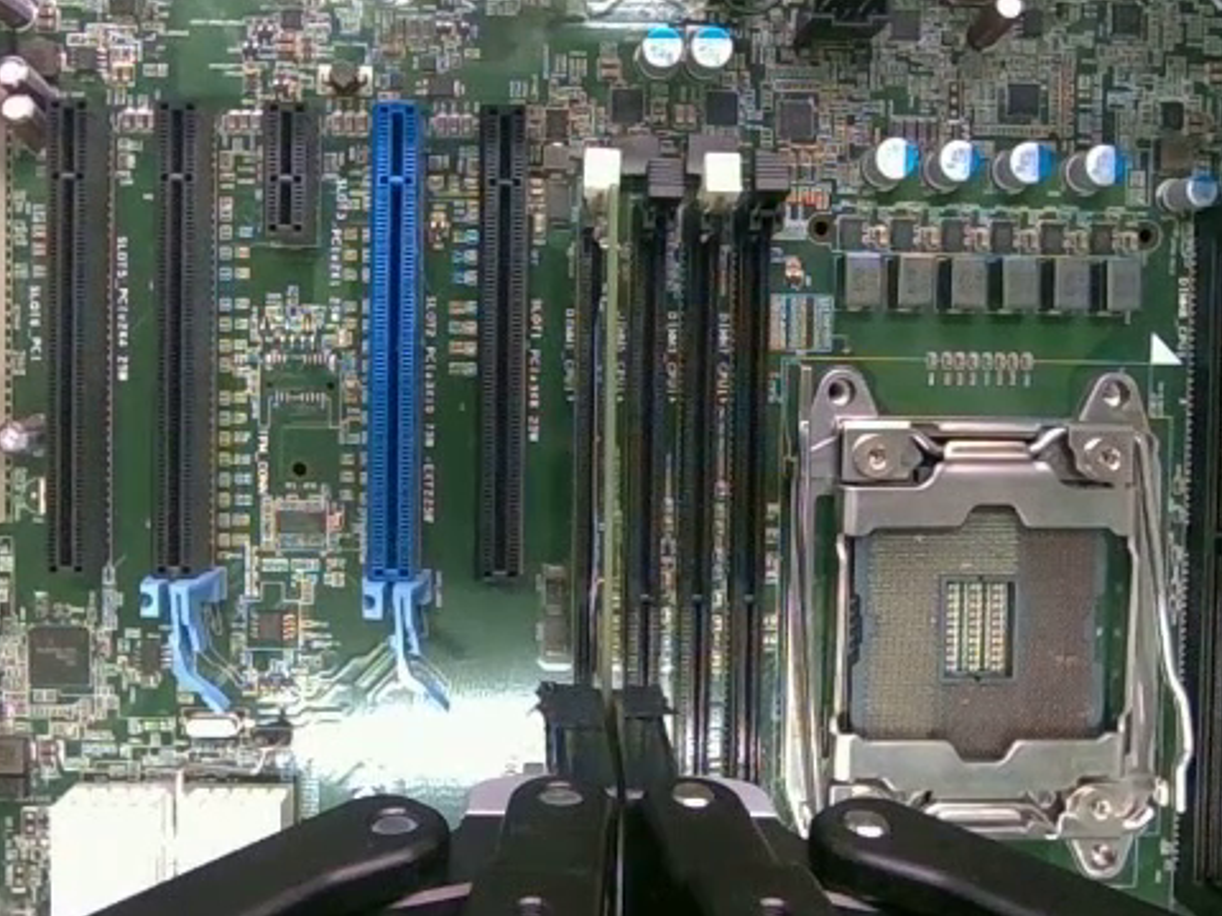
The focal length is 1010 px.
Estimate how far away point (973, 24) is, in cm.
19.9
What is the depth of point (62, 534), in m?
0.194
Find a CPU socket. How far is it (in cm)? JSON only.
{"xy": [983, 664], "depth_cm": 20.1}
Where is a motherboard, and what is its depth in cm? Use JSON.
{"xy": [366, 325], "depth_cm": 19.9}
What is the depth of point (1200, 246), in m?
0.202
